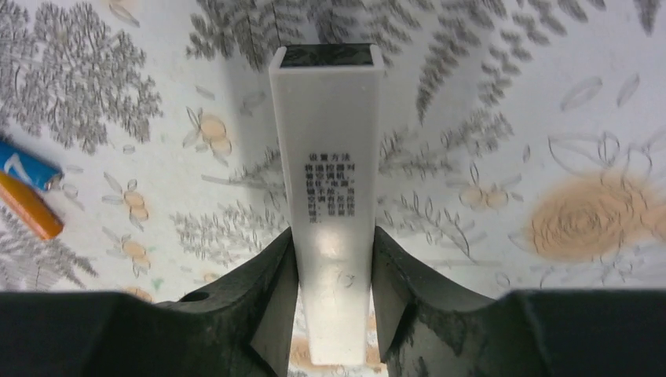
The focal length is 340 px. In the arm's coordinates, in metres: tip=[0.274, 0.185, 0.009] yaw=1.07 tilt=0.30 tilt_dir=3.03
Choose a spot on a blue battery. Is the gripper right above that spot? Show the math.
Blue battery: pixel (23, 166)
Where the gripper would land: (334, 234)
Gap right in the image ≈ -0.133 m
Gap up in the image ≈ 0.030 m
Image right, in the arm's axes = (cos(yaw), sin(yaw)) = (cos(1.07), sin(1.07)) = (0.480, 0.877)
Image up, in the arm's axes = (-sin(yaw), cos(yaw)) = (-0.877, 0.480)
Move = gap right × image right + gap up × image up = -0.133 × (0.480, 0.877) + 0.030 × (-0.877, 0.480) = (-0.090, -0.102) m
Goal = tip + move = (0.274, 0.185) + (-0.090, -0.102) = (0.184, 0.083) m
Length of the move = √((-0.090)² + (-0.102)²) = 0.136 m
Lined up (within 0.02 m)? 0.136 ≥ 0.02, so no
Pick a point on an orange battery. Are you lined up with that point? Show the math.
Orange battery: pixel (21, 199)
Where the gripper would land: (334, 234)
Gap right in the image ≈ -0.146 m
Gap up in the image ≈ 0.010 m
Image right, in the arm's axes = (cos(yaw), sin(yaw)) = (cos(1.07), sin(1.07)) = (0.480, 0.877)
Image up, in the arm's axes = (-sin(yaw), cos(yaw)) = (-0.877, 0.480)
Move = gap right × image right + gap up × image up = -0.146 × (0.480, 0.877) + 0.010 × (-0.877, 0.480) = (-0.079, -0.123) m
Goal = tip + move = (0.274, 0.185) + (-0.079, -0.123) = (0.195, 0.062) m
Length of the move = √((-0.079)² + (-0.123)²) = 0.146 m
Lined up (within 0.02 m)? 0.146 ≥ 0.02, so no
